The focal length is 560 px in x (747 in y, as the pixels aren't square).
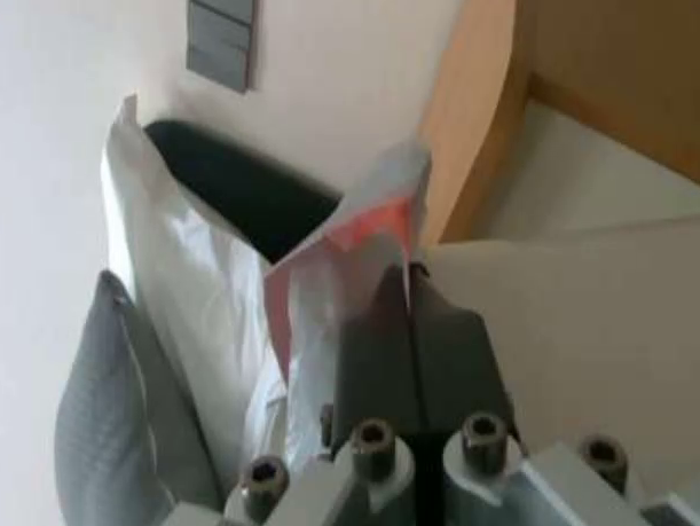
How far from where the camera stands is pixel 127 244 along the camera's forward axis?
788 mm

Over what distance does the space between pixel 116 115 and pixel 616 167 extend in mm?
778

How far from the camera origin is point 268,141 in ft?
2.738

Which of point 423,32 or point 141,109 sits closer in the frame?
point 423,32

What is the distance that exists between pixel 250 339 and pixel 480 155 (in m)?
0.521

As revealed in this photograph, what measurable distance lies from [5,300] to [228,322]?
0.843 metres

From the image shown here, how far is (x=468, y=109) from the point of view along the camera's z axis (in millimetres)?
373

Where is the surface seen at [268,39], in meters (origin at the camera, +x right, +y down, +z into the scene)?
(-0.106, -0.221, 0.728)

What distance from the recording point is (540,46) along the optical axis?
0.293 metres

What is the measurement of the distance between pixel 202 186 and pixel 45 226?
0.452m

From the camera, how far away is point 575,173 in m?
0.312

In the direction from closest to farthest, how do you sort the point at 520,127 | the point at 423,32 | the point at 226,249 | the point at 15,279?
the point at 520,127 → the point at 423,32 → the point at 226,249 → the point at 15,279

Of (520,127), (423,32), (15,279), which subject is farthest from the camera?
(15,279)

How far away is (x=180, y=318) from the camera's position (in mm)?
786

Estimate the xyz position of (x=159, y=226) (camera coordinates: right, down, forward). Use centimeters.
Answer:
(-27.4, -4.0, 80.9)

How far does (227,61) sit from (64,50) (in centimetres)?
26.5

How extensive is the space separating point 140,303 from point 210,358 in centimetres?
11.7

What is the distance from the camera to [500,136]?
289mm

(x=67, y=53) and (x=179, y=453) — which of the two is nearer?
(x=179, y=453)

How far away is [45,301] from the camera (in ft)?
4.180

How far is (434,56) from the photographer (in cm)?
67.8

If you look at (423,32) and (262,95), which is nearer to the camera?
(423,32)

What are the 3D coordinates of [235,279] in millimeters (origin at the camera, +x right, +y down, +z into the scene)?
(-160, 16, 783)
